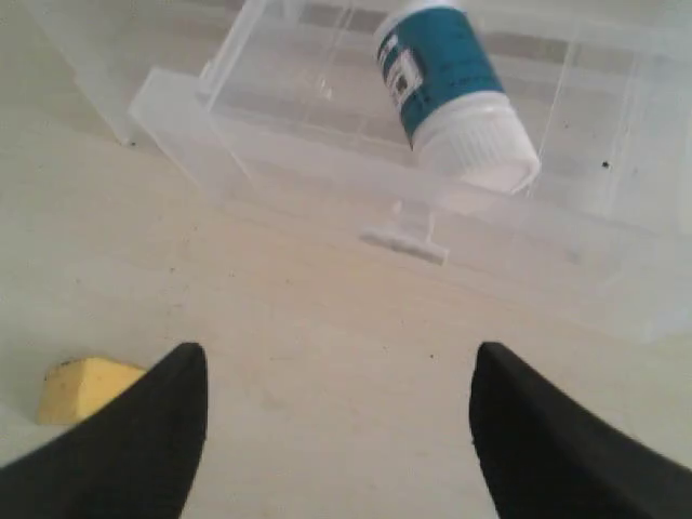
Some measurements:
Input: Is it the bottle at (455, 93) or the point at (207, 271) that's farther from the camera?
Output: point at (207, 271)
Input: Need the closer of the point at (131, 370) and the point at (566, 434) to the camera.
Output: point at (566, 434)
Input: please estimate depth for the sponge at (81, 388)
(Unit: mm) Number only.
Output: 303
